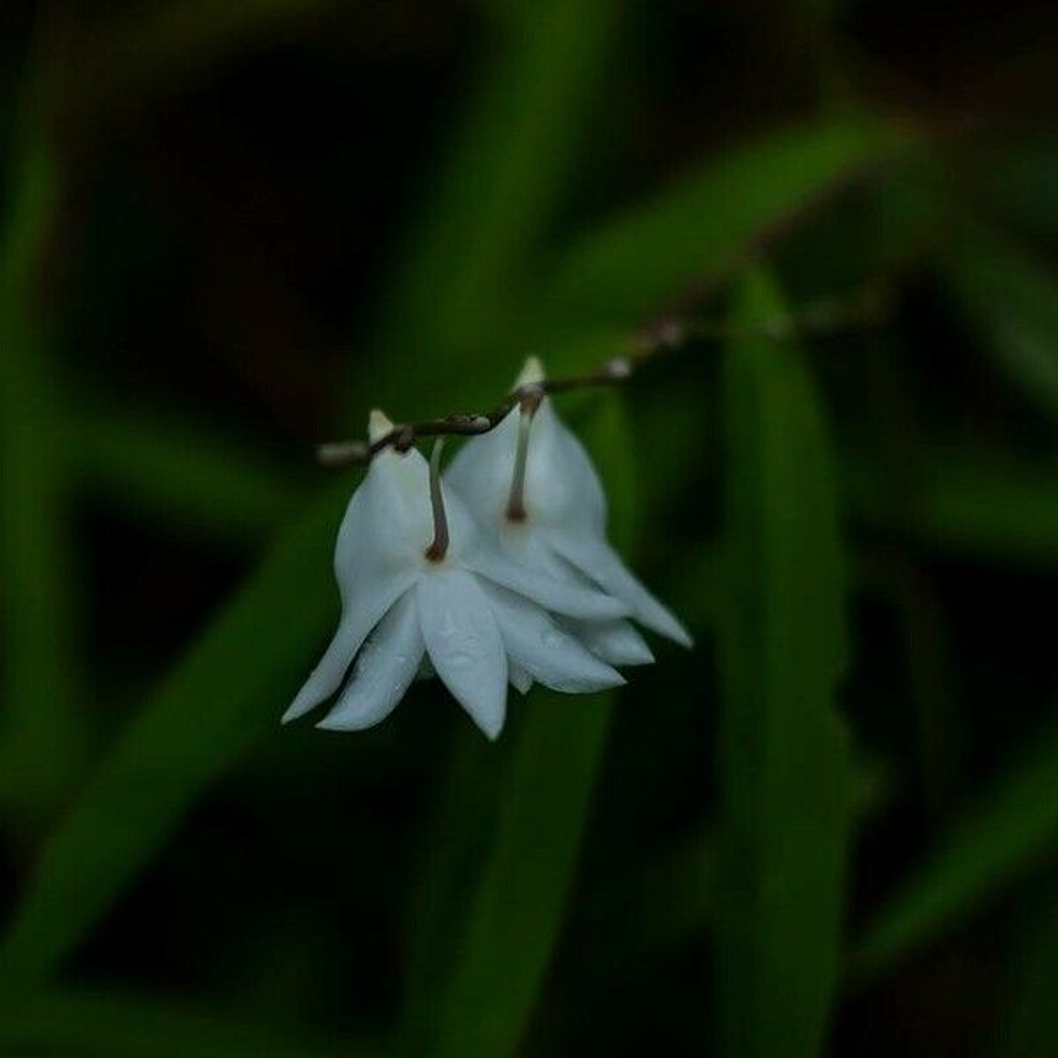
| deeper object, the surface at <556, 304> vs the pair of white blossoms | the surface at <556, 304> |
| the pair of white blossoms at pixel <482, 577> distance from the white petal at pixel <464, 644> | 7 mm |
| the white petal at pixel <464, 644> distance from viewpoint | 166 mm |
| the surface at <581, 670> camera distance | 165 mm |
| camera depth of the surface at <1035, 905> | 225 mm |
